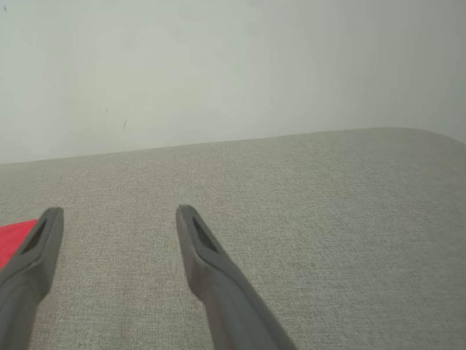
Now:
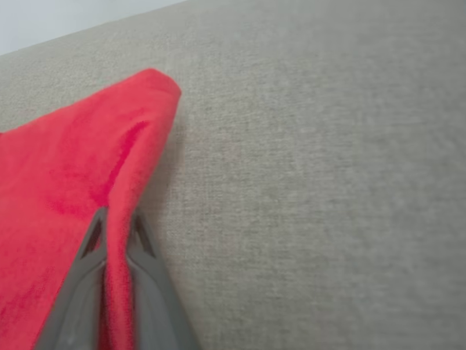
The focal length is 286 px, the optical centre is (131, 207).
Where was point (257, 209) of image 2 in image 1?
[152, 289]
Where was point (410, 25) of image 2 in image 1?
[242, 197]
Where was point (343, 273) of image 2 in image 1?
[183, 319]
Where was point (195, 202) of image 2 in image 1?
[123, 284]
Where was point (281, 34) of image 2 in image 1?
[180, 192]
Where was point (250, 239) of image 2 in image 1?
[146, 304]
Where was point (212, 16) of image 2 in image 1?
[147, 173]
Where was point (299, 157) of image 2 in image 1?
[175, 264]
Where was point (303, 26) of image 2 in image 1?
[192, 189]
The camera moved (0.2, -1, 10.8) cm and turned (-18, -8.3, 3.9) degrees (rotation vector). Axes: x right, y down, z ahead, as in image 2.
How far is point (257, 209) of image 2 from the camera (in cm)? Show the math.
Match in image 1: (152, 289)
Lens distortion: small
With the camera's turn undone = (152, 289) rotated by (18, 8.3, -3.9) degrees = (196, 195)
Disparity in x = 196 - 257 = -61 px
Pixels from centre = 196 - 131 = 65 px
Depth = (focal length · move right - pixels from centre · move ahead) / disparity = (286 · 0.2 - 65 · 10.8) / (-61) = (57.2 - 702) / (-61) = -644.8 / (-61) = 10.6 cm
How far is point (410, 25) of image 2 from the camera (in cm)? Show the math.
Match in image 1: (242, 197)
Lens distortion: too large to triangulate
Depth ≈ 13.8 cm
